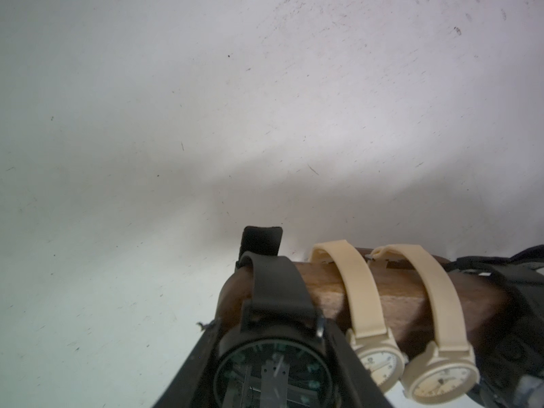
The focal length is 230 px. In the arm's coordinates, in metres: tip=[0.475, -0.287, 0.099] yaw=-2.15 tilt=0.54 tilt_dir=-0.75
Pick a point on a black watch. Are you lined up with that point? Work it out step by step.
Black watch: pixel (273, 374)
Going straight down, the gripper lands at: (273, 330)
Gap right in the image ~ -0.002 m
Gap up in the image ~ -0.005 m
Image right, in the arm's axes = (cos(yaw), sin(yaw)) = (cos(-2.15), sin(-2.15)) = (-0.547, -0.837)
Image up, in the arm's axes = (-sin(yaw), cos(yaw)) = (0.837, -0.547)
Move = gap right * image right + gap up * image up = -0.002 * (-0.547, -0.837) + (-0.005) * (0.837, -0.547) = (-0.003, 0.004) m
Target = tip + move = (0.475, -0.287) + (-0.003, 0.004) = (0.472, -0.283) m
Distance to move = sqrt((-0.003)**2 + 0.004**2) = 0.005 m
Lined up (within 0.02 m)? 0.005 < 0.02, so yes
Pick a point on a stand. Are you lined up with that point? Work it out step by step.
Stand: pixel (332, 293)
Going straight down, the gripper lands at: (273, 330)
Gap right in the image ~ 0.026 m
Gap up in the image ~ 0.013 m
Image right, in the arm's axes = (cos(yaw), sin(yaw)) = (cos(-2.15), sin(-2.15)) = (-0.547, -0.837)
Image up, in the arm's axes = (-sin(yaw), cos(yaw)) = (0.837, -0.547)
Move = gap right * image right + gap up * image up = 0.026 * (-0.547, -0.837) + 0.013 * (0.837, -0.547) = (-0.003, -0.029) m
Target = tip + move = (0.475, -0.287) + (-0.003, -0.029) = (0.472, -0.316) m
Distance to move = sqrt((-0.003)**2 + (-0.029)**2) = 0.029 m
Lined up (within 0.02 m)? 0.029 >= 0.02, so no
